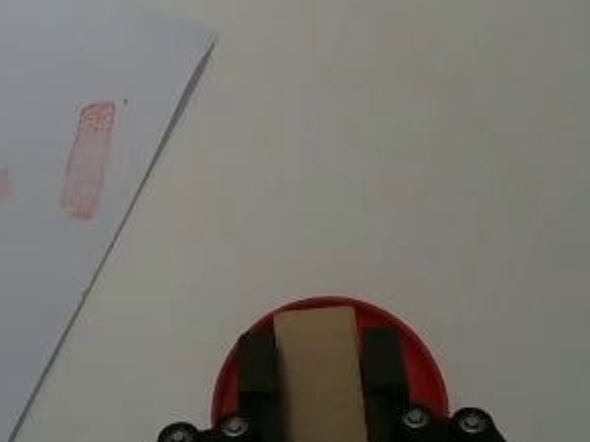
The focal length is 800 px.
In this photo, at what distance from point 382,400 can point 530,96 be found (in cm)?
15.3

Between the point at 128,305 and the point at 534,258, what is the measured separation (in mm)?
125

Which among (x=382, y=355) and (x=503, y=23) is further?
(x=503, y=23)

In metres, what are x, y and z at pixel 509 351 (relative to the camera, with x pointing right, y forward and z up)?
(0.062, 0.235, -0.038)

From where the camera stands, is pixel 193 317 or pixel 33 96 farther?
pixel 33 96

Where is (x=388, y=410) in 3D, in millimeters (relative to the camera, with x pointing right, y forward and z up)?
(17, 151, -35)

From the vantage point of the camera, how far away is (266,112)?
271 millimetres

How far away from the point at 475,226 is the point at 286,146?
66 millimetres

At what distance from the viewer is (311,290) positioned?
245mm

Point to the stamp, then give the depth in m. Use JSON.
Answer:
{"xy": [319, 410], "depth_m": 0.158}

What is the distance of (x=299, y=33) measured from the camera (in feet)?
0.93

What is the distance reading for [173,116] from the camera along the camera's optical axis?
27.2cm

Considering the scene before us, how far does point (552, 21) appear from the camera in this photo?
0.918ft

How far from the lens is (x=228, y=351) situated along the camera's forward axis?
239 mm

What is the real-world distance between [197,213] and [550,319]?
0.370ft

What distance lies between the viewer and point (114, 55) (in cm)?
28.2

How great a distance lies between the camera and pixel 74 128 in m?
0.27

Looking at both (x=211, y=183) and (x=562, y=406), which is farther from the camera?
(x=211, y=183)
